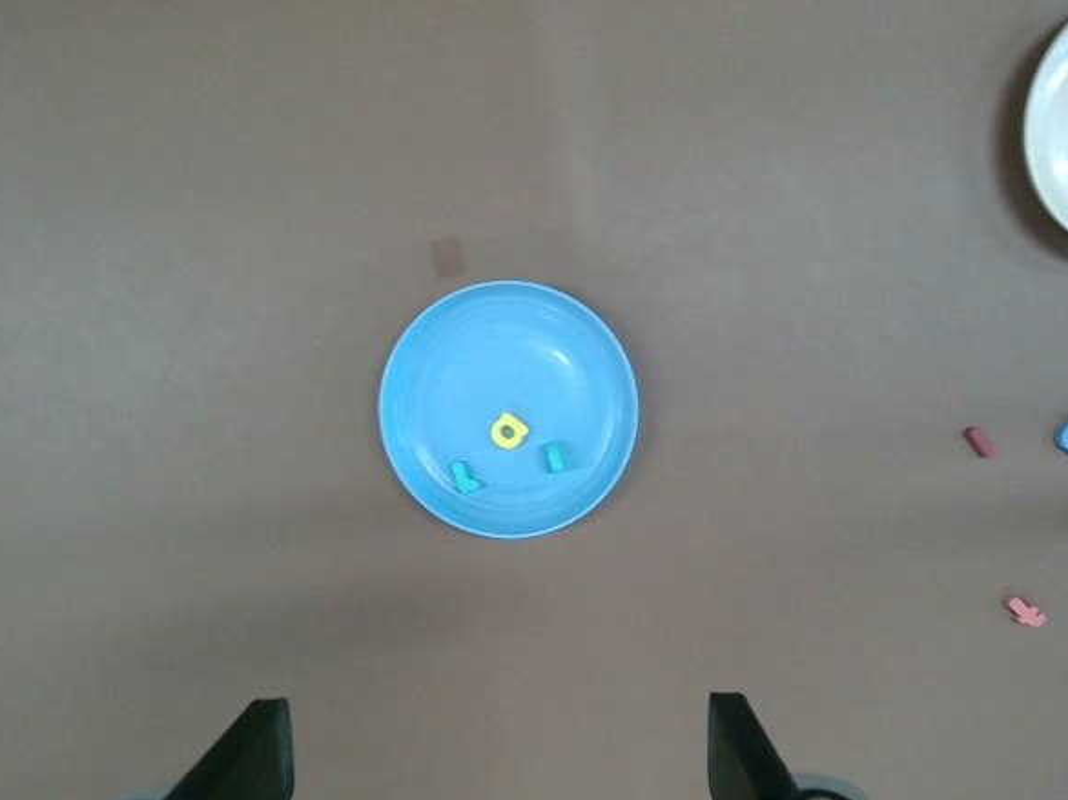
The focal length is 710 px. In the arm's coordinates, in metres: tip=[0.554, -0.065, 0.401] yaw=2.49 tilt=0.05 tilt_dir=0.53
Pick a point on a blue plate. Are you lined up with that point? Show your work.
Blue plate: pixel (509, 409)
Going straight down, the gripper lands at: (545, 456)
Gap right in the picture ≈ -0.028 m
Gap up in the picture ≈ 0.038 m
Picture right, in the arm's axes = (cos(yaw), sin(yaw)) = (cos(2.49), sin(2.49)) = (-0.795, 0.606)
Picture up, in the arm's axes = (-sin(yaw), cos(yaw)) = (-0.606, -0.795)
Move = gap right × picture right + gap up × picture up = -0.028 × (-0.795, 0.606) + 0.038 × (-0.606, -0.795) = (-0.001, -0.047) m
Goal = tip + move = (0.554, -0.065) + (-0.001, -0.047) = (0.553, -0.112) m
Distance to move = √((-0.001)² + (-0.047)²) = 0.047 m
Lined up (within 0.02 m)? 0.047 ≥ 0.02, so no
